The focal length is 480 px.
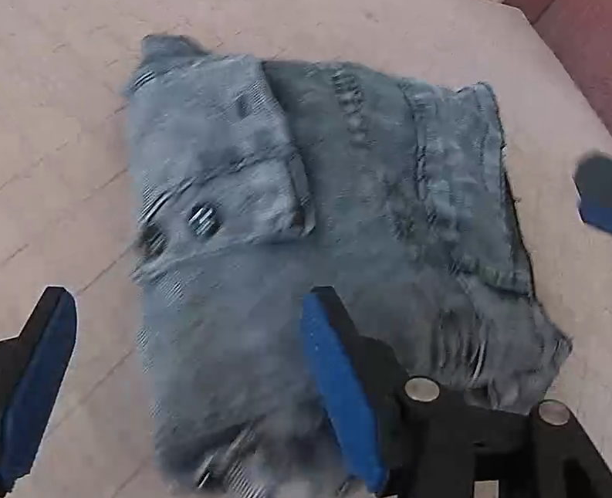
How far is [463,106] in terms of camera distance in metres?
0.254

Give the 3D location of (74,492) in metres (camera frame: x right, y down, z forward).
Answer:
(-0.078, 0.095, 0.146)

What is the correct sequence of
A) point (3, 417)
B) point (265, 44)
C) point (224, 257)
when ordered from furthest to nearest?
point (265, 44) → point (224, 257) → point (3, 417)

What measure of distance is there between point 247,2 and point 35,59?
0.637 ft

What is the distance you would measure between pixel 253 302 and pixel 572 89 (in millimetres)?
629

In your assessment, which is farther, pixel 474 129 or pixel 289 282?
pixel 474 129

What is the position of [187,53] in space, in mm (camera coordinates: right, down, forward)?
(-62, -106, 236)

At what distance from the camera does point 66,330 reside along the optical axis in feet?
0.326

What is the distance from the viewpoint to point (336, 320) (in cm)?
10.7

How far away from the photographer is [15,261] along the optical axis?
0.596 feet

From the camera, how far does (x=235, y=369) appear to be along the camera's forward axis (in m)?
0.128

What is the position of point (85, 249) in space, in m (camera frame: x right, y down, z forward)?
(-0.100, 0.002, 0.200)

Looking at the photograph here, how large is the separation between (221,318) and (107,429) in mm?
76

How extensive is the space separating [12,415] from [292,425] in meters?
0.076

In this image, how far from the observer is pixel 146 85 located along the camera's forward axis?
0.708ft

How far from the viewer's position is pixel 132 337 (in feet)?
0.623

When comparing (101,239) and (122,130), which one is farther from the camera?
(122,130)

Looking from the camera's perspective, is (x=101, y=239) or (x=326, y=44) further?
(x=326, y=44)

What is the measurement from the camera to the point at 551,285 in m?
0.317

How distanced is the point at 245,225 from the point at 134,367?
7.9cm

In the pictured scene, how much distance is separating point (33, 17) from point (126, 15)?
0.070 meters

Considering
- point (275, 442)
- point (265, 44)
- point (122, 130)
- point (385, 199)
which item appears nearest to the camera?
point (275, 442)

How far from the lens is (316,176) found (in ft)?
0.583
